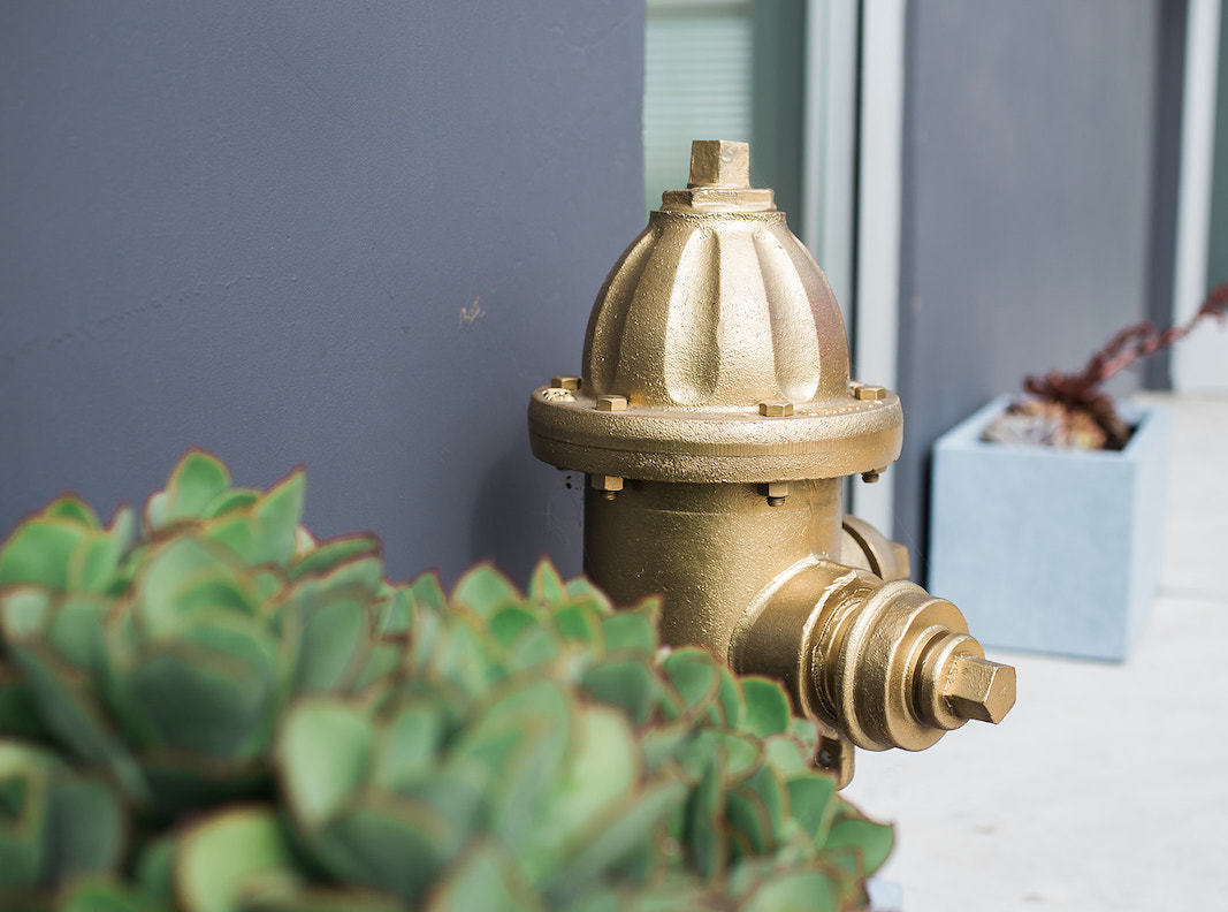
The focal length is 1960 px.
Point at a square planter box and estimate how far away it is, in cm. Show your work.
Position in the image: (1049, 536)
Endpoints: (931, 524), (1161, 546)
Size in pixels = sqrt((1161 - 931)^2 + (546 - 524)^2) = 231 px
Actual size: about 31.3 cm
Distance from the camera = focal length * actual size / size in pixels = 1960 * 31.3 / 231 = 265.6 cm
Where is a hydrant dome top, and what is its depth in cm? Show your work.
Position in the image: (717, 350)
Endpoints: (707, 479), (732, 144)
Size in pixels = sqrt((732 - 707)^2 + (479 - 144)^2) = 336 px
Actual size: about 24.1 cm
Distance from the camera = focal length * actual size / size in pixels = 1960 * 24.1 / 336 = 140.6 cm
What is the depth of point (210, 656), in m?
0.885
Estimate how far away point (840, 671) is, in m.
1.375
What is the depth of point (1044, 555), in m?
2.633
